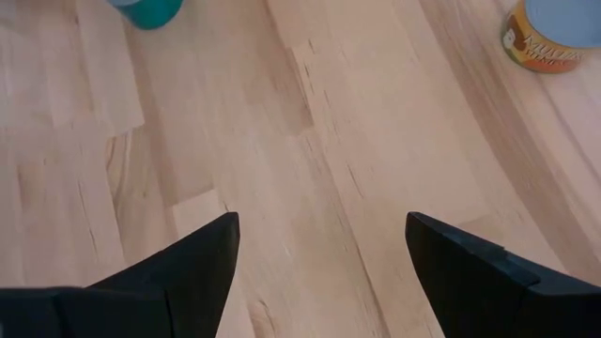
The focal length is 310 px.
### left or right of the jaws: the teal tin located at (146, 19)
Left

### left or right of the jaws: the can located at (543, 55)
Right

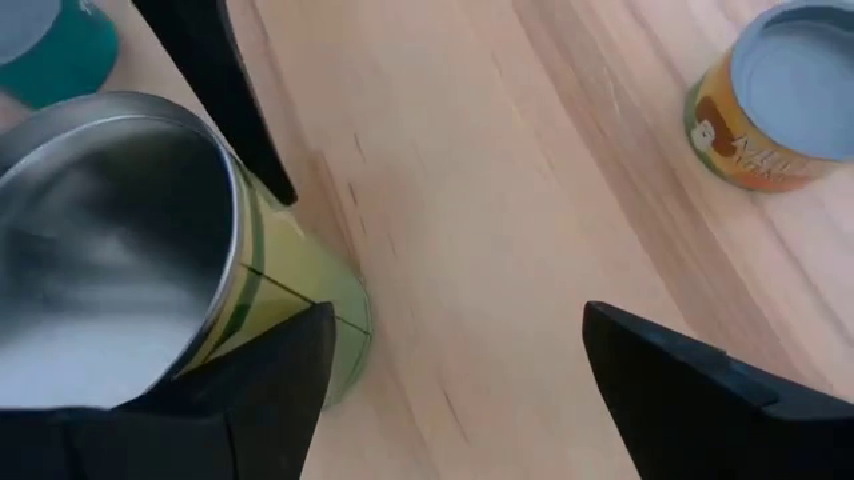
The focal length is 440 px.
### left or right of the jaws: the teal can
Left

